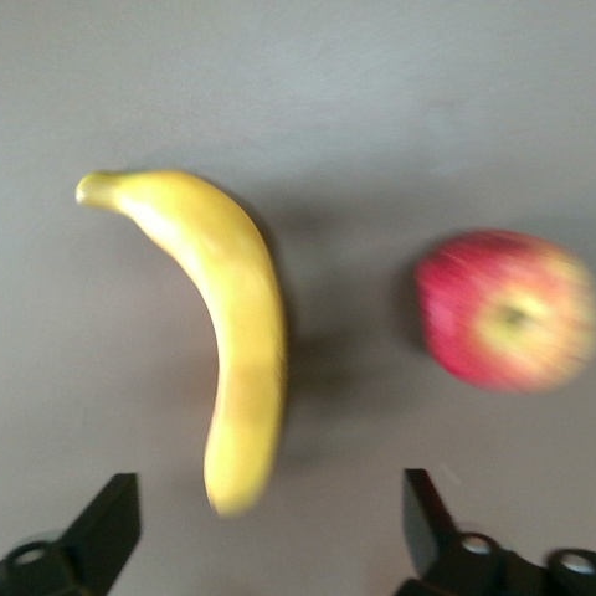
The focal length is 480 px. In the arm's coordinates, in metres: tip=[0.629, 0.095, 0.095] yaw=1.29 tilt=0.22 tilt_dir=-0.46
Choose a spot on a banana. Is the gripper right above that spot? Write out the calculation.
Banana: at (194, 222)
Spot straight below the gripper: (292, 360)
Error right in the image ≈ -0.040 m
Error up in the image ≈ 0.079 m
Image right, in the arm's axes = (cos(yaw), sin(yaw)) = (cos(1.29), sin(1.29)) = (0.277, 0.961)
Image up, in the arm's axes = (-sin(yaw), cos(yaw)) = (-0.961, 0.277)
Move = error right × image right + error up × image up = -0.040 × (0.277, 0.961) + 0.079 × (-0.961, 0.277) = (-0.087, -0.017) m
Target = tip + move = (0.629, 0.095) + (-0.087, -0.017) = (0.542, 0.078) m
Distance to move = √((-0.087)² + (-0.017)²) = 0.089 m
Lined up (within 0.02 m)? 0.089 ≥ 0.02, so no
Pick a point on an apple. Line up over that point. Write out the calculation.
Apple: at (508, 298)
Spot straight below the gripper: (292, 360)
Error right in the image ≈ 0.090 m
Error up in the image ≈ 0.052 m
Image right, in the arm's axes = (cos(yaw), sin(yaw)) = (cos(1.29), sin(1.29)) = (0.277, 0.961)
Image up, in the arm's axes = (-sin(yaw), cos(yaw)) = (-0.961, 0.277)
Move = error right × image right + error up × image up = 0.090 × (0.277, 0.961) + 0.052 × (-0.961, 0.277) = (-0.025, 0.101) m
Target = tip + move = (0.629, 0.095) + (-0.025, 0.101) = (0.604, 0.196) m
Distance to move = √((-0.025)² + 0.101²) = 0.104 m
Already lined up (within 0.02 m)? 0.104 ≥ 0.02, so no
